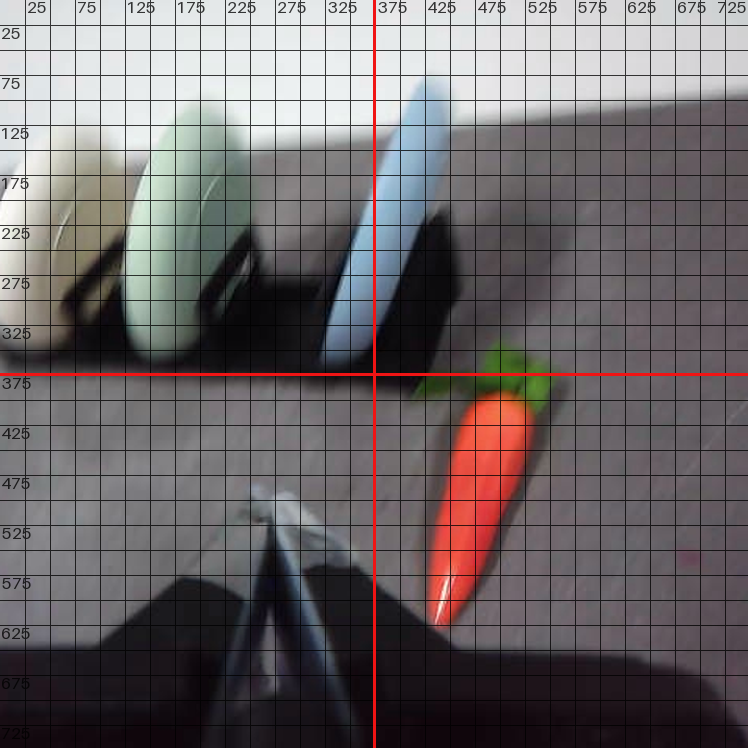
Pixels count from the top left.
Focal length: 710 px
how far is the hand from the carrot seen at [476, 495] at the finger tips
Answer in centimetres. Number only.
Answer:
27.5
